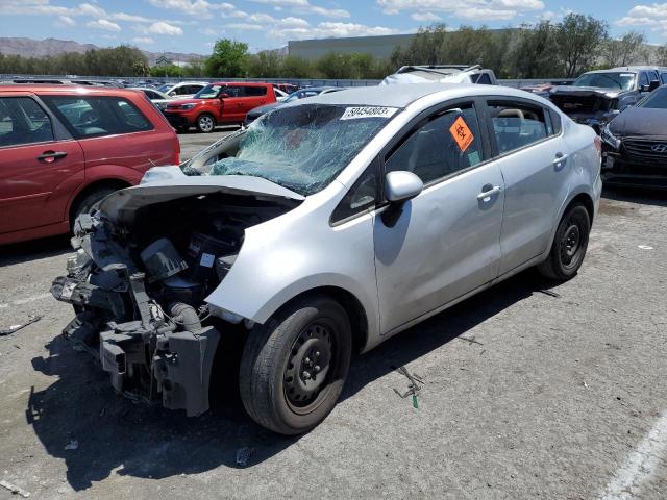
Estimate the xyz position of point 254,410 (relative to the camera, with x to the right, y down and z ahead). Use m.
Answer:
(-0.39, 0.80, 2.73)

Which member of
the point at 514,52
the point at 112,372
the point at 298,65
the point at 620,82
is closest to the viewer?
the point at 112,372

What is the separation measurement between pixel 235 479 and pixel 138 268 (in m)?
1.33

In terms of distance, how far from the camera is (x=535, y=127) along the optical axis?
4371 millimetres

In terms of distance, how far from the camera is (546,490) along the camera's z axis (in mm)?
2521

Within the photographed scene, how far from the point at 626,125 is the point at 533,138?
527 centimetres

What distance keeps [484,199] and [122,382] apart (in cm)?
246

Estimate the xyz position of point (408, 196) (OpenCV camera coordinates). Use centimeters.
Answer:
(41, -30, 306)

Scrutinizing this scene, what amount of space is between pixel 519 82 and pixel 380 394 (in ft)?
114

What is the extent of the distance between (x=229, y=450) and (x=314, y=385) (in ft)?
1.78

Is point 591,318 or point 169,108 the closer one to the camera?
point 591,318

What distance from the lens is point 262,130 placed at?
13.5 feet

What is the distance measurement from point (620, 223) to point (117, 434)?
6558 millimetres

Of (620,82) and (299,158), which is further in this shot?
(620,82)

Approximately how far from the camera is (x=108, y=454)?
9.31 ft

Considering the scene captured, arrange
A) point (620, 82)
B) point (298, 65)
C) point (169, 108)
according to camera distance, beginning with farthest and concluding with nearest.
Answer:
point (298, 65), point (169, 108), point (620, 82)

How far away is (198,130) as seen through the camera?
2105cm

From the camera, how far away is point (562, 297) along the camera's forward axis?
4684mm

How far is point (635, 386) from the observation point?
333cm

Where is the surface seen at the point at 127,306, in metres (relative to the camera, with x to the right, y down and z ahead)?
(-1.13, 0.31, 3.02)

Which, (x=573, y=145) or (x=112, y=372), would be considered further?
(x=573, y=145)

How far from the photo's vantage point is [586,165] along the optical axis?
4703mm

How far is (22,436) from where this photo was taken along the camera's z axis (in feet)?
9.77
